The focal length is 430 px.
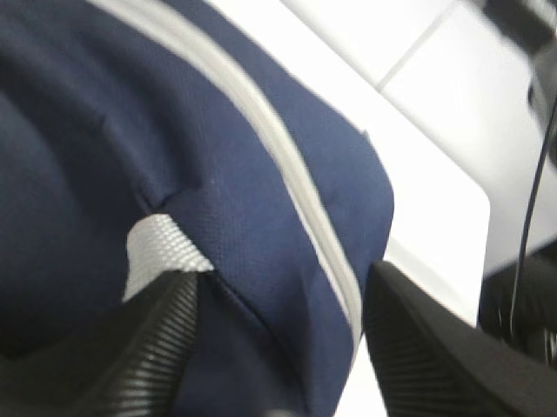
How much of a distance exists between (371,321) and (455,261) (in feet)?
1.619

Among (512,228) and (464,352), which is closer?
(464,352)

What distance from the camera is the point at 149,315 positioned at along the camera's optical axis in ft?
0.274

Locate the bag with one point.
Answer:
(218,173)

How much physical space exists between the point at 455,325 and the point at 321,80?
0.619m

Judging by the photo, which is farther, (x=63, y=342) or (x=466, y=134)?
(x=466, y=134)

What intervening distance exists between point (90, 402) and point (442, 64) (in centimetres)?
72.8

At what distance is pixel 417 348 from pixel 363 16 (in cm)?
69.3

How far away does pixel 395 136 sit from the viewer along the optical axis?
0.677 m

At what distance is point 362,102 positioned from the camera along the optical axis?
0.689 metres

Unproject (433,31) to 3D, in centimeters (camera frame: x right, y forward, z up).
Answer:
(23.8, 66.2, 24.9)

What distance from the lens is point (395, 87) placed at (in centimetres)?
73.3

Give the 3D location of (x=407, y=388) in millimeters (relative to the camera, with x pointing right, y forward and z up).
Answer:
(26, 88, -40)

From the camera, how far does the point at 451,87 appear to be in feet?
2.286

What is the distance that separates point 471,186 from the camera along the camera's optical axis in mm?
703

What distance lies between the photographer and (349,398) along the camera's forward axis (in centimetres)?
37.9

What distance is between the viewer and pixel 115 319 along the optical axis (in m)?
0.082

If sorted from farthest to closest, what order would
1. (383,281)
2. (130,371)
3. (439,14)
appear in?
(439,14)
(383,281)
(130,371)
